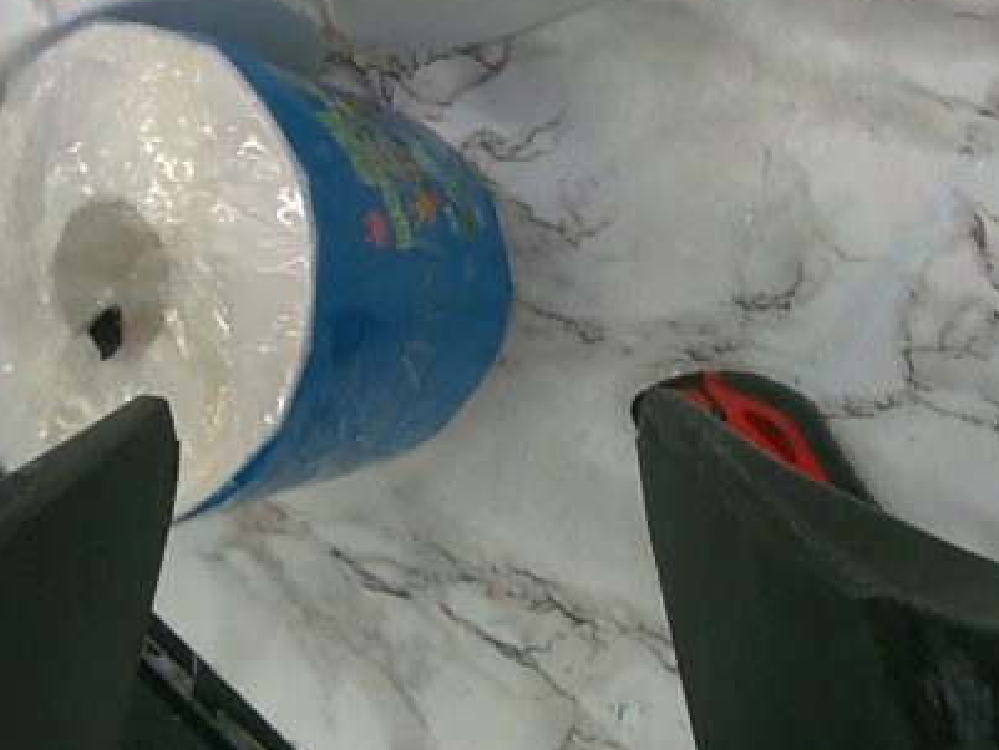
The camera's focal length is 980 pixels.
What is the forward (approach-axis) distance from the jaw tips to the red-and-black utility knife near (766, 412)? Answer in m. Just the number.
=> 0.047
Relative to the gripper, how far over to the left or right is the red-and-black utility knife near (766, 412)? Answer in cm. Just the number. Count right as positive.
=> +8.4
